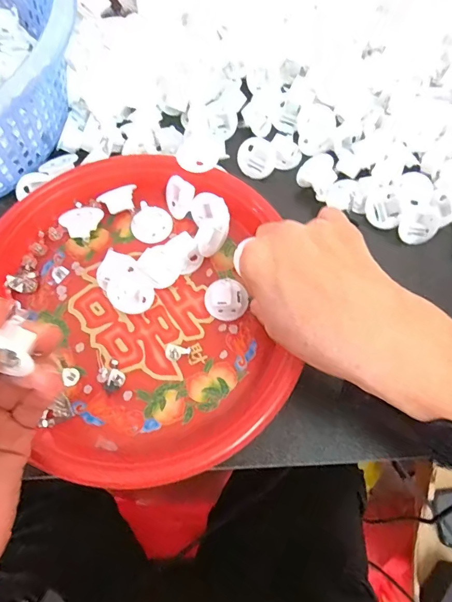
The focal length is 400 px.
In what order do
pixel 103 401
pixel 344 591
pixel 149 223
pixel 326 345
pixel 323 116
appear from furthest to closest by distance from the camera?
pixel 344 591
pixel 323 116
pixel 149 223
pixel 103 401
pixel 326 345

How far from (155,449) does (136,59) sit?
0.333 metres

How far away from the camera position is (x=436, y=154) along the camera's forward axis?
0.348 meters

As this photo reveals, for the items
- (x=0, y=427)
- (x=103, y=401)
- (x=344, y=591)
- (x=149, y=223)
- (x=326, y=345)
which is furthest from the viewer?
(x=344, y=591)

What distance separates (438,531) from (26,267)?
2.265 feet

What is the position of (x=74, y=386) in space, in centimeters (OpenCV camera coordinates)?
(-10.7, 6.0, 28.3)

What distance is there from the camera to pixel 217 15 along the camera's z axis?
0.350 meters

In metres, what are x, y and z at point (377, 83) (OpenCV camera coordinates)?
(0.138, -0.199, 0.365)

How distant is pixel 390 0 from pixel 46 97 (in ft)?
1.021

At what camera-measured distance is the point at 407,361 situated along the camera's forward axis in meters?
0.179

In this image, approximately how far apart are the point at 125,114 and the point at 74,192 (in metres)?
0.084

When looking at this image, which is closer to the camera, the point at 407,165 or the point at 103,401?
the point at 103,401

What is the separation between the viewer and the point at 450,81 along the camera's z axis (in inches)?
14.11

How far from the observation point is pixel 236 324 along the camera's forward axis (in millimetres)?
303

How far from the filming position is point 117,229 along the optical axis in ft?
1.089

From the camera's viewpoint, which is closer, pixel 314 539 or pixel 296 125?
pixel 296 125

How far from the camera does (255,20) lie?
357 mm

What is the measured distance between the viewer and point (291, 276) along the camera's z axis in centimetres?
20.7

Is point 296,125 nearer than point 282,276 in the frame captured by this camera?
No

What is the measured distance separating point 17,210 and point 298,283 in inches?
9.08

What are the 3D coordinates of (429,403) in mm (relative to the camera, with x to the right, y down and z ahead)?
(90, 45, 176)

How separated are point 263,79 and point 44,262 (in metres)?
0.257

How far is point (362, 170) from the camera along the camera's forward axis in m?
0.351
